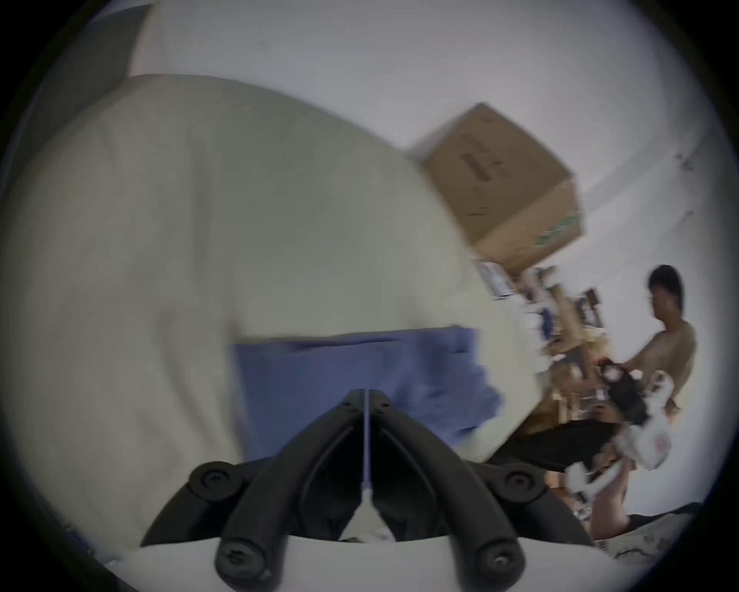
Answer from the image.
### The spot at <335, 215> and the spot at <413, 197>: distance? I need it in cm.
39 cm

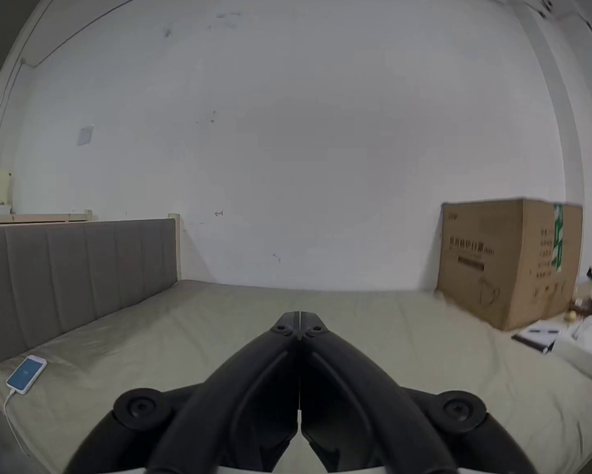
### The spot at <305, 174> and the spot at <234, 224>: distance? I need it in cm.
47 cm

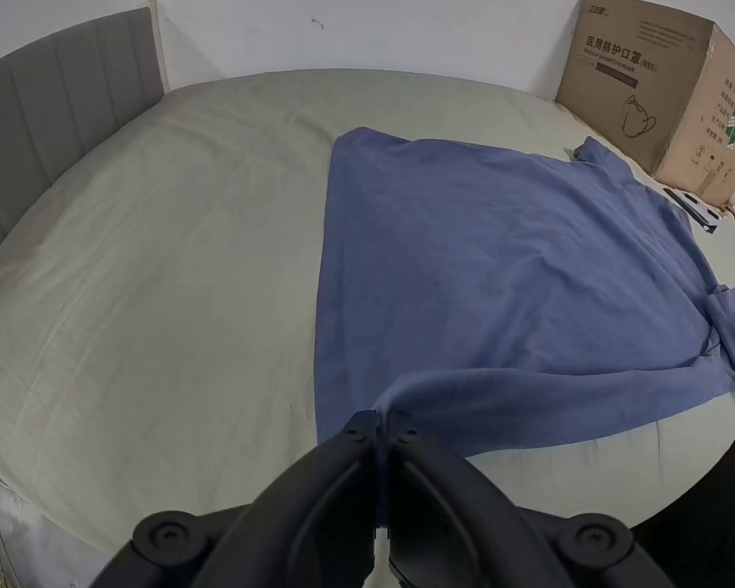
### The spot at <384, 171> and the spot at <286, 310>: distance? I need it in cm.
23 cm

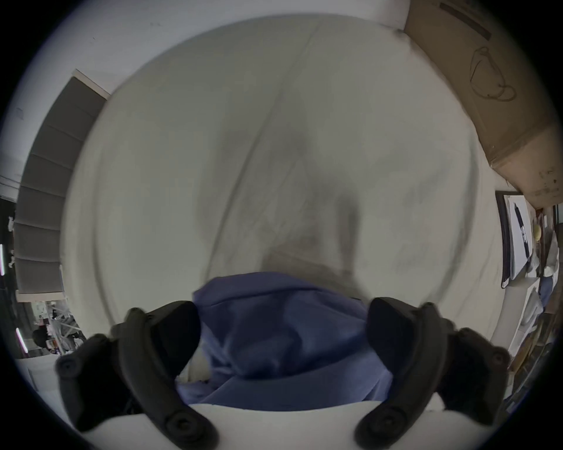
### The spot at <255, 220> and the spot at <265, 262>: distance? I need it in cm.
4 cm

